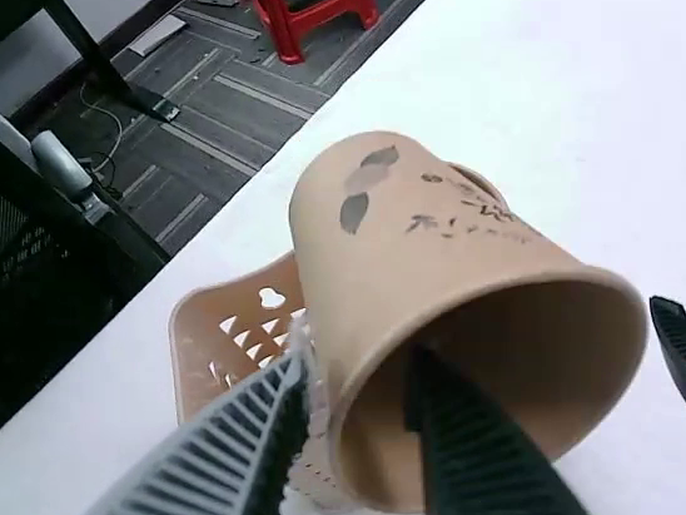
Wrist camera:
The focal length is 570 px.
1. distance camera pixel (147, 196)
It's roughly 1.477 metres from the lens.
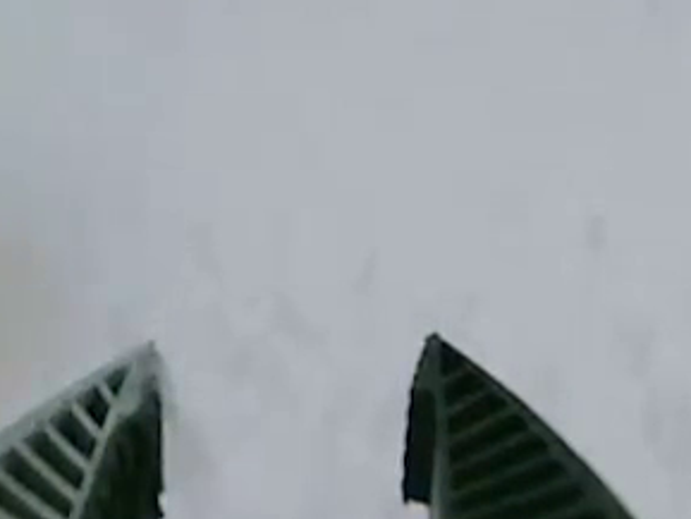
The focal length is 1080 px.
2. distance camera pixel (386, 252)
It's roughly 0.271 metres from the lens.
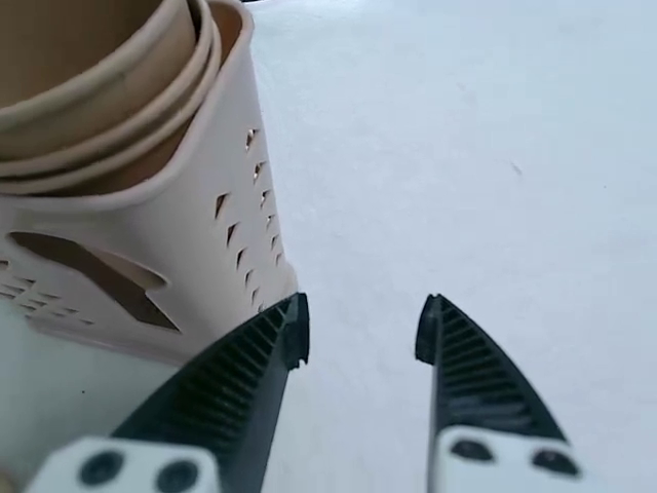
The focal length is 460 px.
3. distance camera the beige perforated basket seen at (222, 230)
It's roughly 0.143 metres from the lens.
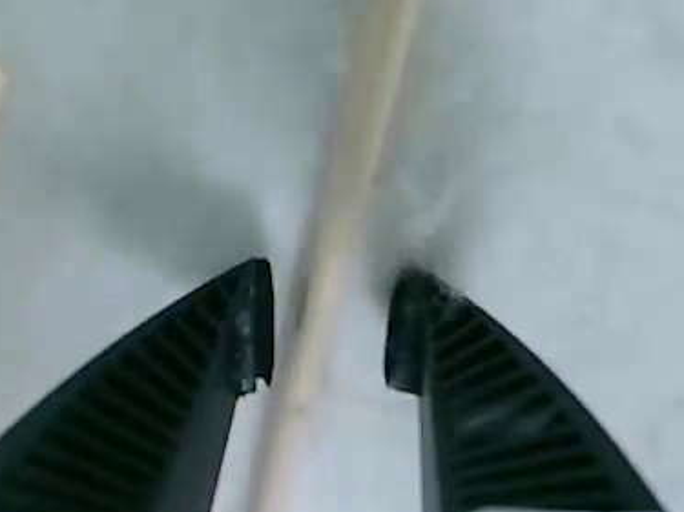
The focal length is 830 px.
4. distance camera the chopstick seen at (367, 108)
It's roughly 0.119 metres from the lens.
